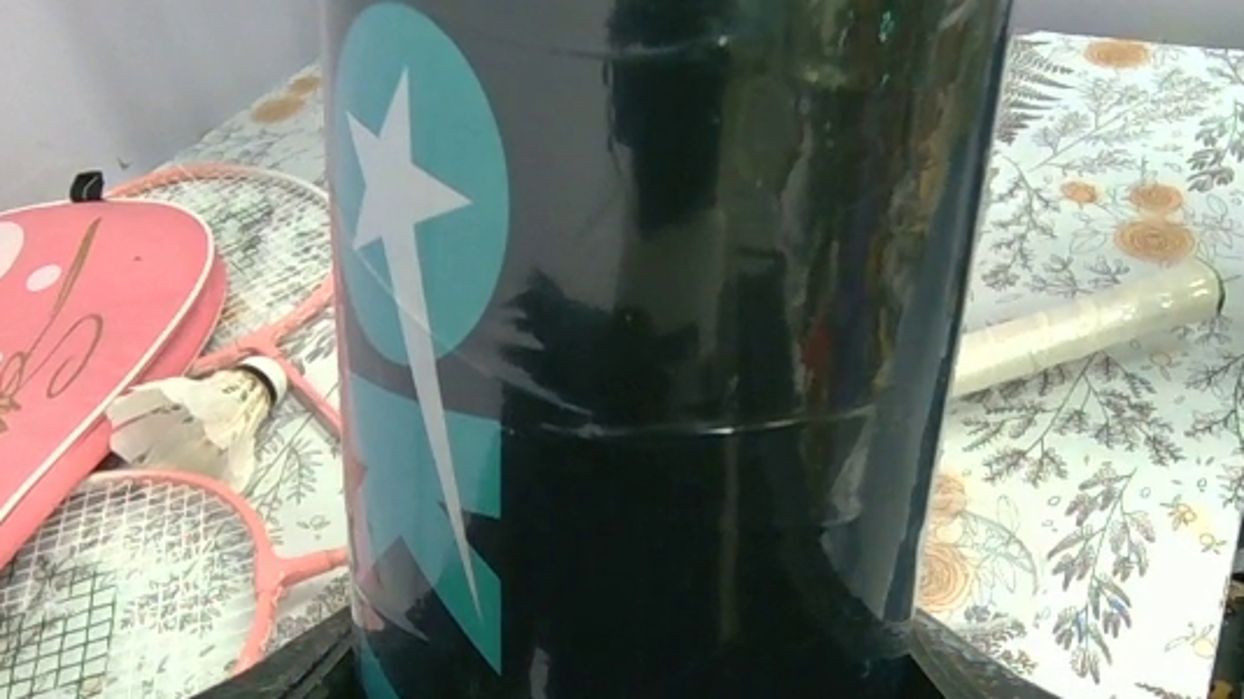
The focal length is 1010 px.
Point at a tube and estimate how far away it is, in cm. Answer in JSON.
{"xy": [658, 113], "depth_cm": 7.1}
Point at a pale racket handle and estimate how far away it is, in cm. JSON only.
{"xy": [1165, 299], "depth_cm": 44.1}
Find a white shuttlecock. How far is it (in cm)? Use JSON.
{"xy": [185, 420], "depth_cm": 44.0}
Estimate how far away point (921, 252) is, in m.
0.083
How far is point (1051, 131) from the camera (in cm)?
60.4
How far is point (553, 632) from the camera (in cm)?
8.8
